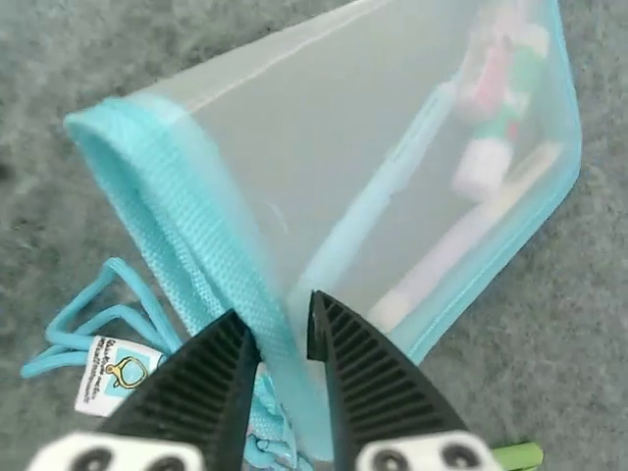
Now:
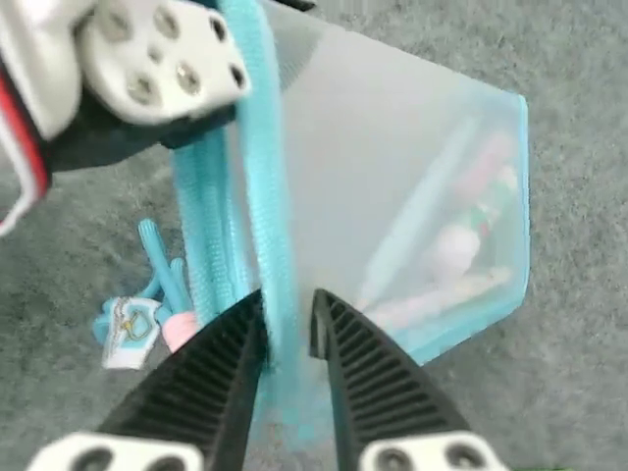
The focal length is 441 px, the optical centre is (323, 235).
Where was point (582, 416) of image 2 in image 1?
[554, 388]
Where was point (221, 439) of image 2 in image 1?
on the gripper
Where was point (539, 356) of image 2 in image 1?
[500, 331]
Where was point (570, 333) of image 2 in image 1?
[536, 300]
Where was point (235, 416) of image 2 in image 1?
on the gripper
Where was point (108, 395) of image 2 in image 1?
[21, 432]
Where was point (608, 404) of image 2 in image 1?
[584, 372]
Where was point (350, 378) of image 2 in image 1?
on the gripper
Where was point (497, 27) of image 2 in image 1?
out of view
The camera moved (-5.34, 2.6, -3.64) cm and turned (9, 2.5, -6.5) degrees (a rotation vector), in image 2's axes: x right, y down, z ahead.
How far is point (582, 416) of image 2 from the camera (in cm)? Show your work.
Same point in image 1: (554, 388)
Lens distortion: small
With the camera's turn undone = (554, 388) rotated by (-9, -2.5, 6.5) degrees = (523, 493)
Parallax in y = 493 - 416 = 77 px
Pixels from centre = 493 - 235 = 258 px
Depth = (focal length × move down - pixels from centre × move ahead) / parallax = (441 × 2.6 - 258 × (-3.64)) / 77 = (1146.6 - (-939.12)) / 77 = 2085.72 / 77 = 27.1 cm
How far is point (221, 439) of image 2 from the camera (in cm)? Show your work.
Same point in image 1: it moves with the camera, so can't triangulate
Depth ≈ 8.0 cm
